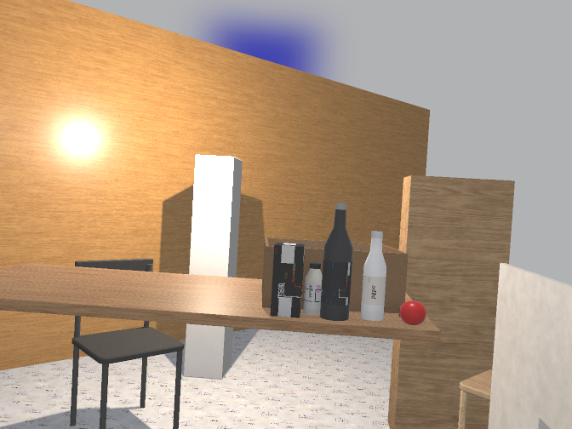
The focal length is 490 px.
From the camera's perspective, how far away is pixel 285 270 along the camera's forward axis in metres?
1.265

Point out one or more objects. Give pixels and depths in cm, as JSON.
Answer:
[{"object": "bottle", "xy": [337, 270], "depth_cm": 125.2}, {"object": "box", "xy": [287, 280], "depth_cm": 126.6}]

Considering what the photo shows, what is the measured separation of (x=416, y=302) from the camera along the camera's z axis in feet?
4.095

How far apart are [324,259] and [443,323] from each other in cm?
149.6

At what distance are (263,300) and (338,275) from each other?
0.238 m

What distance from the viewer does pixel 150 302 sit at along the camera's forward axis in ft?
4.429

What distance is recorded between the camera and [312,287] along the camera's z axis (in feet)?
4.267

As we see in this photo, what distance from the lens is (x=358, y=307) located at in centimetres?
137.7

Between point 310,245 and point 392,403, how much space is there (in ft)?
4.738

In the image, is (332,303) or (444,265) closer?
(332,303)

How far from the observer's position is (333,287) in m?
1.255

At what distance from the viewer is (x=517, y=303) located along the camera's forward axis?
159.8cm

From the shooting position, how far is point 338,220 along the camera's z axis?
4.175 feet

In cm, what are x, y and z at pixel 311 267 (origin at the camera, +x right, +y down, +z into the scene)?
(6.9, 14.2, 131.2)

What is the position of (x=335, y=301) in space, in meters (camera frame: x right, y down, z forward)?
(0.127, 0.222, 1.255)

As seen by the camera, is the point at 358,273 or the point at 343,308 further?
the point at 358,273

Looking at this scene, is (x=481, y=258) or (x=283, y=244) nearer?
(x=283, y=244)

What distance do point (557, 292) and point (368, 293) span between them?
0.529m
